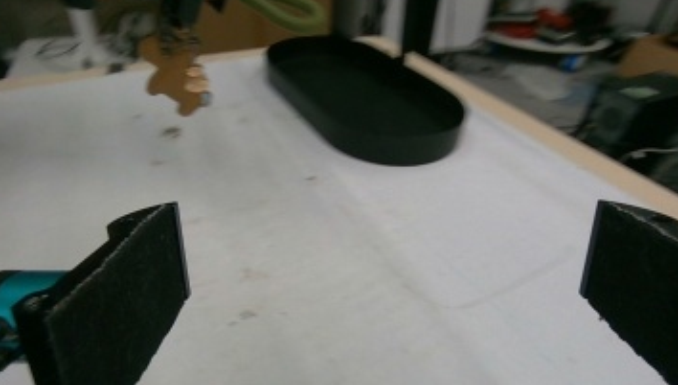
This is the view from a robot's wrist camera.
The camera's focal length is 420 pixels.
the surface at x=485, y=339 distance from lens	23.8 cm.
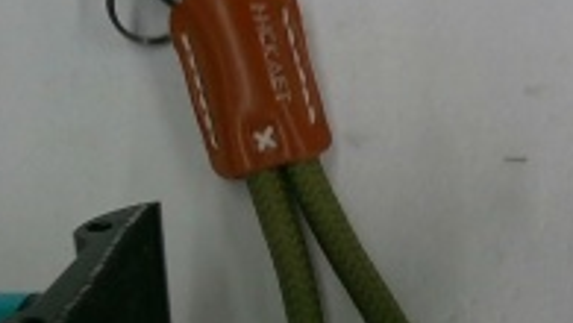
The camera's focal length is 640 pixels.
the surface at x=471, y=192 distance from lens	12.4 cm.
